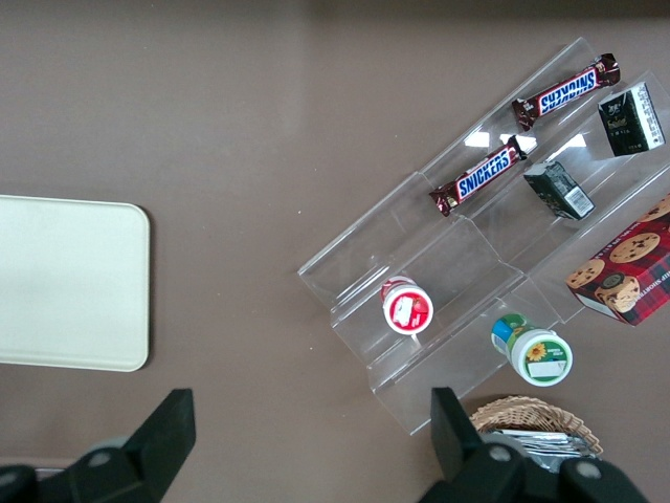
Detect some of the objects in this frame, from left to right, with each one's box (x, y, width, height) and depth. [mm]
1. white jar red label: [381, 277, 52, 57], 412 mm
2. chocolate candy bar: [430, 136, 97, 80], 523 mm
3. wicker basket: [470, 396, 133, 59], 596 mm
4. white jar green label: [491, 313, 82, 74], 376 mm
5. small black box: [523, 161, 72, 59], 481 mm

